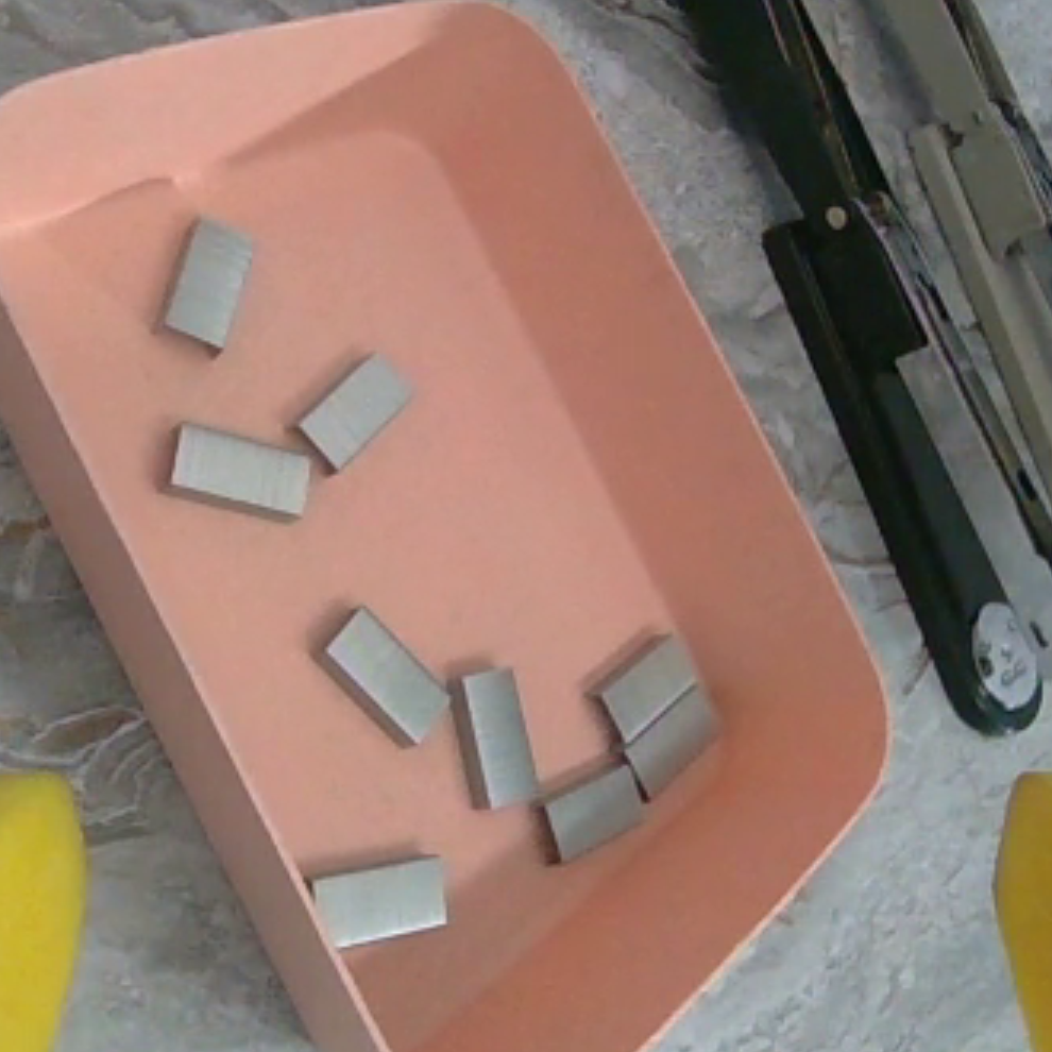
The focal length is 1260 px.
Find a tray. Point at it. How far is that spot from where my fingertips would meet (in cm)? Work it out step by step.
Where the fingertips would meet: at (540, 845), depth ~ 9.3 cm
Tray: at (575, 498), depth ~ 28.2 cm
Forward = object depth - fingertip depth = 28.2 - 9.3 = 18.9 cm
Right of the fingertips ~ 1.1 cm
Down from the fingertips ~ -0.7 cm
Distance = sqrt(forward**2 + right**2 + down**2) = sqrt(18.9**2 + 1.1**2 + (-0.7)**2) = 18.9 cm
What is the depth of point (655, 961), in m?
0.220
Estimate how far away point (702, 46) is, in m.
0.366
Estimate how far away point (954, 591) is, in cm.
33.8
